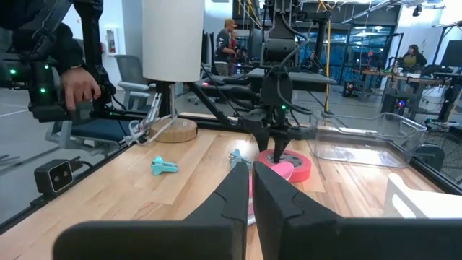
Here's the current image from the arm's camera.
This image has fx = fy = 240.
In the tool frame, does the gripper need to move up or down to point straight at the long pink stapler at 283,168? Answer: Down.
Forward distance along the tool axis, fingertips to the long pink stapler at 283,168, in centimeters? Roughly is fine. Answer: Around 28 cm.
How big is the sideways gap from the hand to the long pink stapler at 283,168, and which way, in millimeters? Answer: 88 mm to the right.
